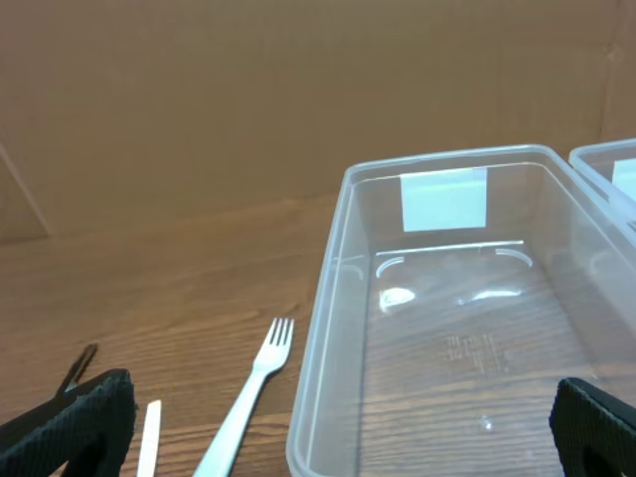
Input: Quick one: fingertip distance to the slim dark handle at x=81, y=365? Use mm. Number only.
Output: 369
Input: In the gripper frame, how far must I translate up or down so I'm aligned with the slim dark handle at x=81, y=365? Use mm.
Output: 191 down
